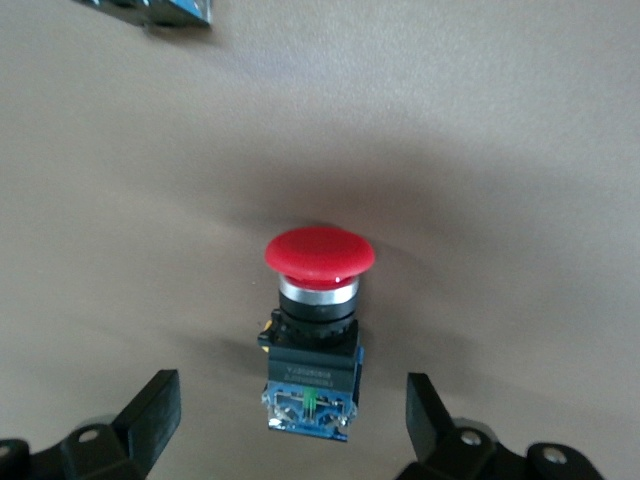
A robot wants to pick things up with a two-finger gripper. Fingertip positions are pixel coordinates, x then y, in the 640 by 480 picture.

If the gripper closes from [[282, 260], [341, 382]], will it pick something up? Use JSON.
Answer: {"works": false, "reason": "too_narrow"}

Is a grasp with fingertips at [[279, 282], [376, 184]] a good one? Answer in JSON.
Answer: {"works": false, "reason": "slips"}

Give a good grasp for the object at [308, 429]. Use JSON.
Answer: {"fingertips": [[243, 315], [386, 333]]}

